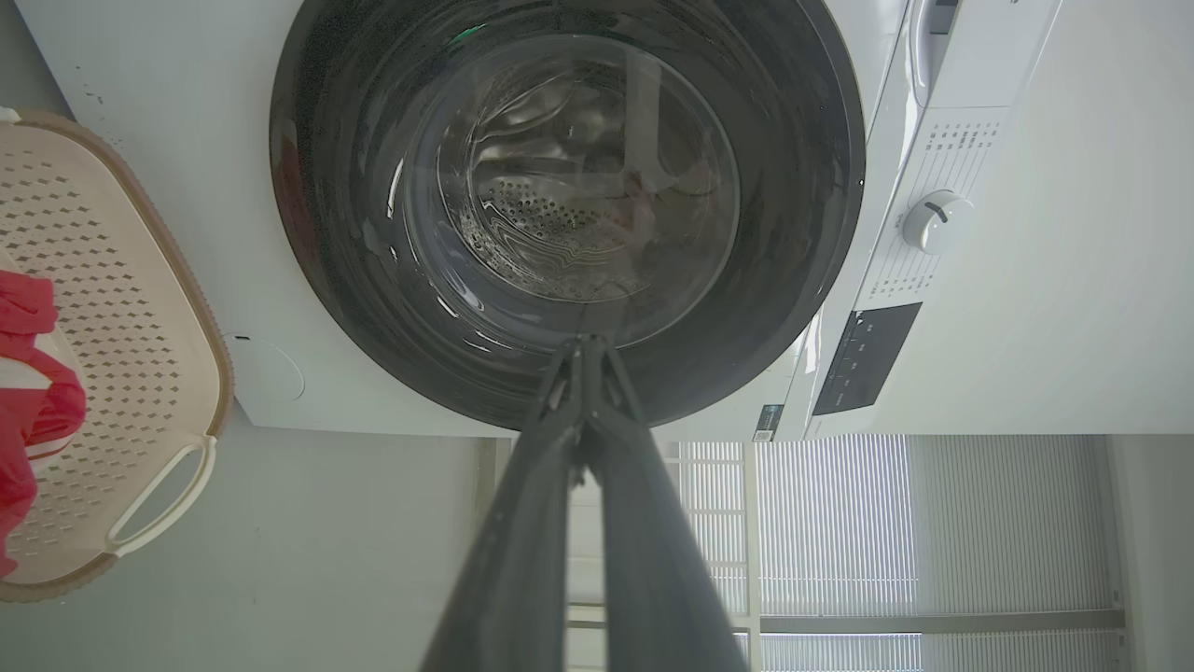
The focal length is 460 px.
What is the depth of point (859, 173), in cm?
35.6
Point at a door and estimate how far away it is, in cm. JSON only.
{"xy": [345, 299], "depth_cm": 44.0}
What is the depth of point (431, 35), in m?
0.332
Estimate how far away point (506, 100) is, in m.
0.411
